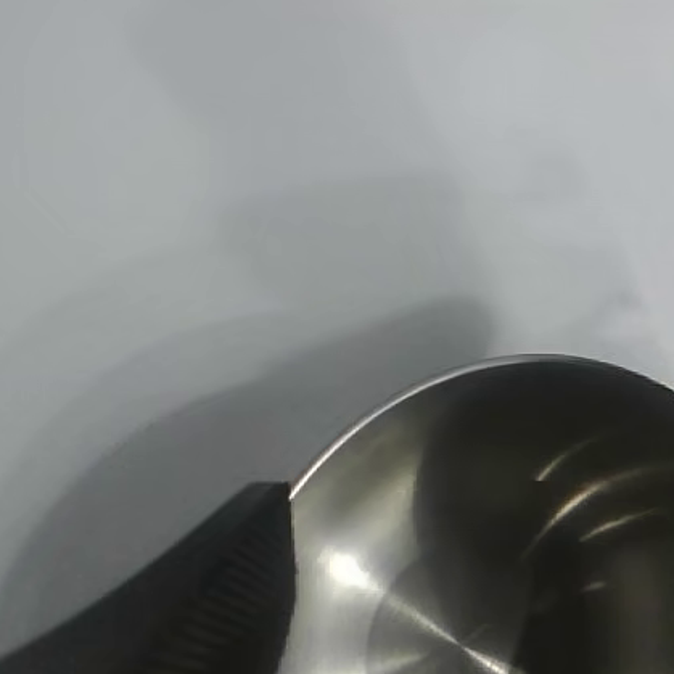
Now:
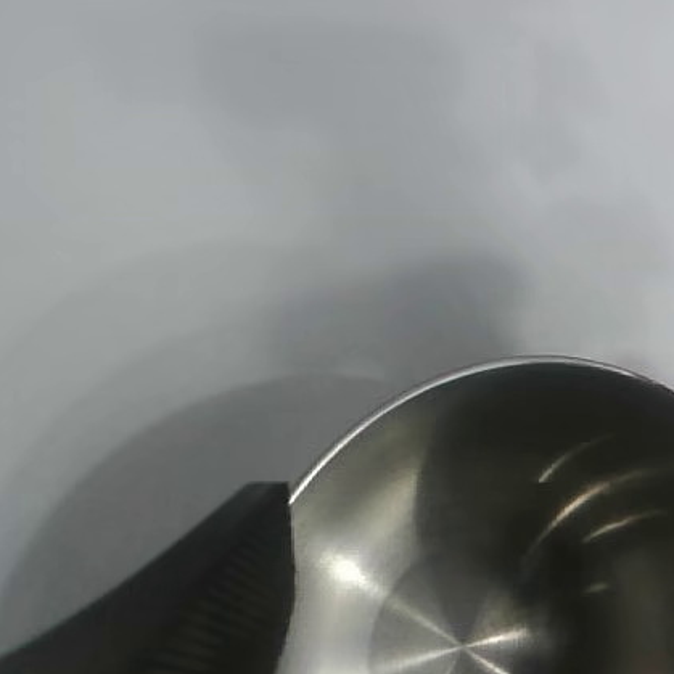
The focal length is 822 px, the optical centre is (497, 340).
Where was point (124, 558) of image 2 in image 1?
[122, 558]
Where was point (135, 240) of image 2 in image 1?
[132, 240]
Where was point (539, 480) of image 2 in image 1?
[538, 478]
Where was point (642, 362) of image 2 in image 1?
[638, 361]
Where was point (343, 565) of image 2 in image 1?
[341, 564]
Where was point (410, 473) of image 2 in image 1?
[408, 472]
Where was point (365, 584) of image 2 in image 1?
[364, 583]
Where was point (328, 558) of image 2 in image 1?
[326, 557]
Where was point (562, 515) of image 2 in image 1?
[560, 514]
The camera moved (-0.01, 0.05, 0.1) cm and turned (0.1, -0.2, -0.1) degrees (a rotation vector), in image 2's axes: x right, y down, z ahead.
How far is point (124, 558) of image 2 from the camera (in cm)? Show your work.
In image 1: (122, 558)
Lens distortion: small
Without the rotation = (122, 558) rotated by (-0.1, 0.2, 0.1) degrees = (125, 559)
Disparity in x = 125 - 124 = 1 px, too small to triangulate
Estimated depth ≈ 30.4 cm
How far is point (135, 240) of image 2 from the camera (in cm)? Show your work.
In image 1: (132, 240)
Lens distortion: small
Without the rotation = (132, 240) rotated by (-0.1, 0.2, 0.1) degrees = (136, 241)
Disparity in x = 136 - 135 = 1 px, too small to triangulate
Estimated depth ≈ 32.2 cm
